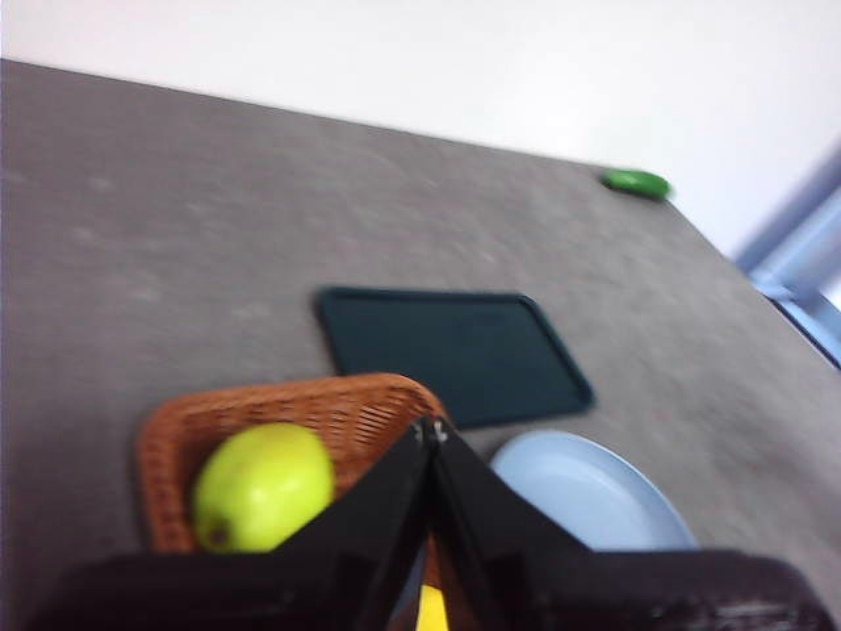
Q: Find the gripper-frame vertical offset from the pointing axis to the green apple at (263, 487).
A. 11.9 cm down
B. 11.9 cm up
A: A
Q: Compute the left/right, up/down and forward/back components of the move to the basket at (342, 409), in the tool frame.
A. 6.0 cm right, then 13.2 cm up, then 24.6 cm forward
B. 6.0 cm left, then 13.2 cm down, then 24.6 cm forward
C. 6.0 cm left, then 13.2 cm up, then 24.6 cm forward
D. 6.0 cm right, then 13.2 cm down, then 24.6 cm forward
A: B
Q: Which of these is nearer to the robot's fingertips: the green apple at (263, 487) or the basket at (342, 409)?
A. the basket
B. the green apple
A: B
